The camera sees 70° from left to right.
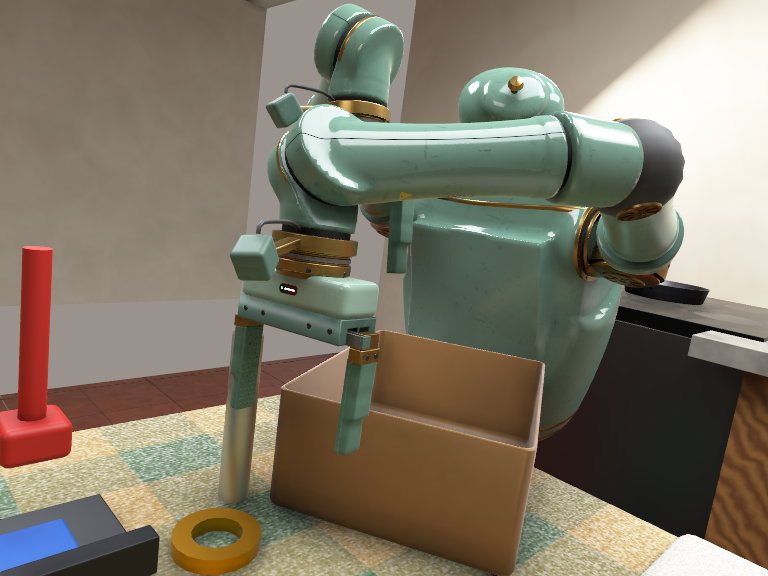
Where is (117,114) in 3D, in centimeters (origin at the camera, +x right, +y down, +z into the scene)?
(-209.2, -136.2, 430.0)

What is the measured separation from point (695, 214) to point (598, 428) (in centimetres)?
137.4

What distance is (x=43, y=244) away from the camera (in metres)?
4.127

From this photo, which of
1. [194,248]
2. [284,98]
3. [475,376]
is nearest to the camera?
[284,98]

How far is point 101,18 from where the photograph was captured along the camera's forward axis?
13.429 ft

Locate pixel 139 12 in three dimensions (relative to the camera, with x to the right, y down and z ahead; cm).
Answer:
(-190.3, -214.4, 426.2)

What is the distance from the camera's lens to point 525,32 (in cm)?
299.6

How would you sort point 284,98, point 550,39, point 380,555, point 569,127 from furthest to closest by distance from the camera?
1. point 550,39
2. point 380,555
3. point 284,98
4. point 569,127

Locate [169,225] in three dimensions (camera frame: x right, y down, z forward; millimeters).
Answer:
(-1865, -543, 4761)

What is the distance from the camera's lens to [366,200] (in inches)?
17.17

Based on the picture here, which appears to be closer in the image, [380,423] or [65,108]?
[380,423]

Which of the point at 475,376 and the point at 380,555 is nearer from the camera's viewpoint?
the point at 380,555

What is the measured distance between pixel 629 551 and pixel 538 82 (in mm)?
640

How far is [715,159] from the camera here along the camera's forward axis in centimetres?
235.4

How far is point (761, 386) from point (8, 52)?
462.7cm

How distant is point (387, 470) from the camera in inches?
21.02

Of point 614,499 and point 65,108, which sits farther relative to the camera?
point 65,108

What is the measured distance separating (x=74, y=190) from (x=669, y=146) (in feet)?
15.073

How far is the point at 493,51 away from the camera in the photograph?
123.80 inches

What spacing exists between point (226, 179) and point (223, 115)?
0.563m

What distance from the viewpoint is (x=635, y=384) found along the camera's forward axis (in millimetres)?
1456

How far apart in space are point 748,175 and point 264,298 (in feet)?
8.121

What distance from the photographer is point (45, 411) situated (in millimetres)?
394
